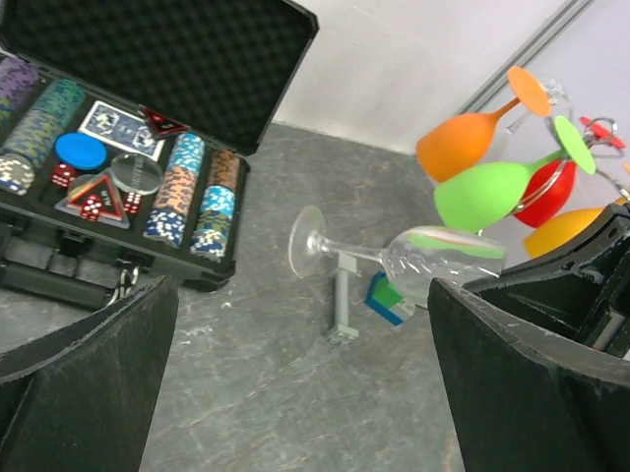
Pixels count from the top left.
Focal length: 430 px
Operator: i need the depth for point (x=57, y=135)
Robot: 0.457 m
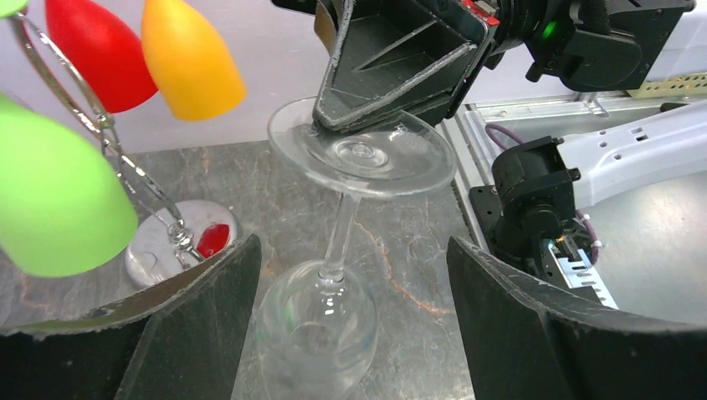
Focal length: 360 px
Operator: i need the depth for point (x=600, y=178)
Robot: 0.332 m
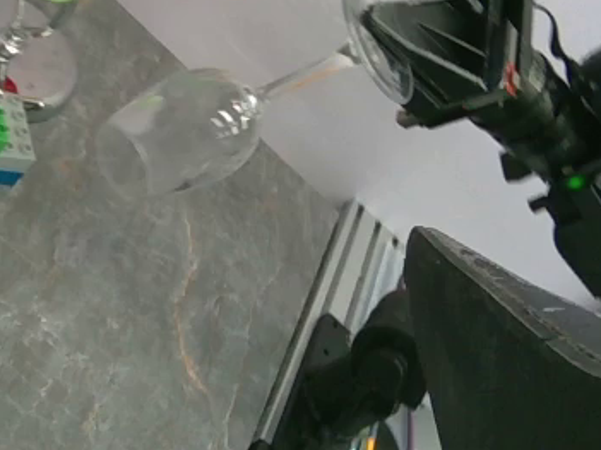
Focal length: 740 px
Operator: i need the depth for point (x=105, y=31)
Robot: 0.763 m
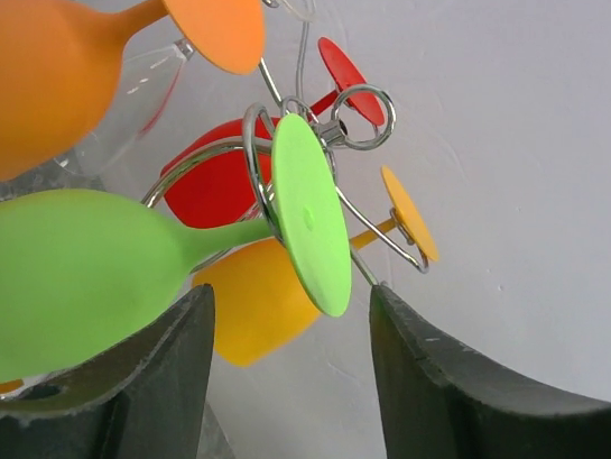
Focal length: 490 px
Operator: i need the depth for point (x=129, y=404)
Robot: 0.073 m
